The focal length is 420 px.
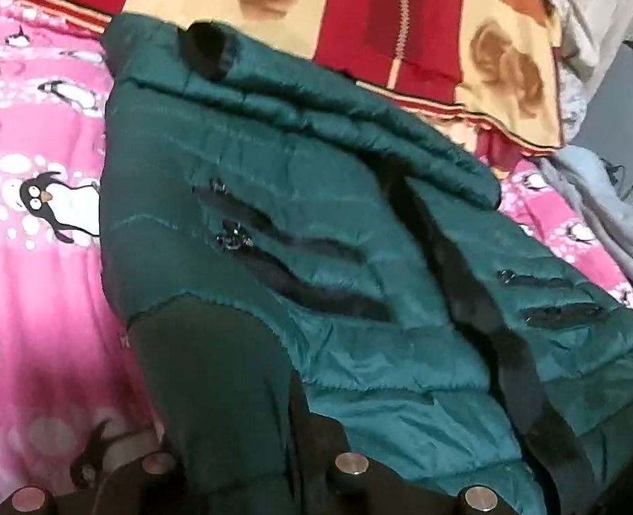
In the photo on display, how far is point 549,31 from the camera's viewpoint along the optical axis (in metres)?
0.732

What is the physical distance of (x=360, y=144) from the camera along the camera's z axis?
358 mm

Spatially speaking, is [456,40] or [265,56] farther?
[456,40]

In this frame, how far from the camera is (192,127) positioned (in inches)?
10.18

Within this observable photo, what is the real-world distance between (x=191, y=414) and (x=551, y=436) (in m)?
0.208

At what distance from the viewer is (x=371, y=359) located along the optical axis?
0.192m

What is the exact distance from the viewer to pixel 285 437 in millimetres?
90

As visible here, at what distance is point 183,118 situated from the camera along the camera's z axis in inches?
10.31

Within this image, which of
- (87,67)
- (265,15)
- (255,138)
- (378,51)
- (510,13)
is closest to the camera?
(255,138)

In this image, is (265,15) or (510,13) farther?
(510,13)

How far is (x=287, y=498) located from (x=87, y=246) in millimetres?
158

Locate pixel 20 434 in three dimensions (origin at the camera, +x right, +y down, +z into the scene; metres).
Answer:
(-0.113, 0.069, 0.125)

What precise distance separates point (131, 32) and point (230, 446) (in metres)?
0.370

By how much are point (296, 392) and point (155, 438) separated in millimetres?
90

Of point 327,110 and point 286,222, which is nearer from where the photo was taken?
point 286,222

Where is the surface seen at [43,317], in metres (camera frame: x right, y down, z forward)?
(-0.113, 0.024, 0.149)

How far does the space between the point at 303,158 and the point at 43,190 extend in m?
0.180

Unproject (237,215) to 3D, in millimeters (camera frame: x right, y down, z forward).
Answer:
(-41, -22, 220)

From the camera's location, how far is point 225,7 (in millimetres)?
487

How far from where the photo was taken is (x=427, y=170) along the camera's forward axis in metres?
0.399

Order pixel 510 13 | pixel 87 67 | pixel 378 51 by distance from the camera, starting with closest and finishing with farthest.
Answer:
pixel 87 67 → pixel 378 51 → pixel 510 13

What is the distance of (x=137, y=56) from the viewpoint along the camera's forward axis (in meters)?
0.285

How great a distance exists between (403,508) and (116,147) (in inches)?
8.55
